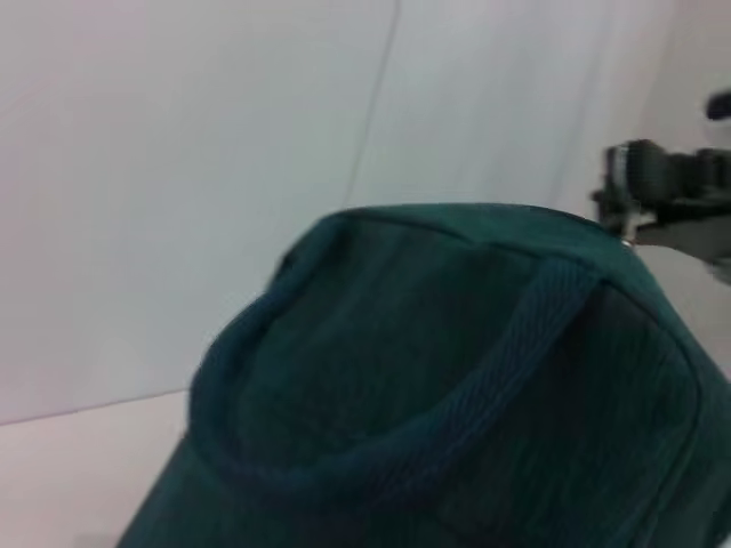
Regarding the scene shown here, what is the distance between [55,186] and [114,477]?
17.1cm

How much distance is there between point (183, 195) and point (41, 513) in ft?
0.736

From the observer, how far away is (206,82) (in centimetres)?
47.2

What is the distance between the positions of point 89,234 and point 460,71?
47.0 cm

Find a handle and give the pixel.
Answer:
[503, 355]

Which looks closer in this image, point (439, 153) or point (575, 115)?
point (439, 153)

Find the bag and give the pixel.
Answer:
(457, 378)

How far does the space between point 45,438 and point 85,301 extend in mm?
86

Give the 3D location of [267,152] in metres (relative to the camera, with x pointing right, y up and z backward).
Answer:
(-0.070, 0.098, -0.544)

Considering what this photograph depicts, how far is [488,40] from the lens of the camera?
788mm

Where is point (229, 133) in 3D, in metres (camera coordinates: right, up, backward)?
(-0.093, 0.104, -0.504)

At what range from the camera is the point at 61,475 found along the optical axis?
392 millimetres

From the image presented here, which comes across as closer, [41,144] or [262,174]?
[41,144]

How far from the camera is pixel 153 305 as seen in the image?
19.53 inches

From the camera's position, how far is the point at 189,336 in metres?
0.536

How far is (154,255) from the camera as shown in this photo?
1.582 feet

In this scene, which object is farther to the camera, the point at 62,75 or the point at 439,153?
the point at 439,153

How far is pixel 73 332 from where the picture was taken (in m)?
0.446

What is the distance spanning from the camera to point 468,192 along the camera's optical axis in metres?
0.876
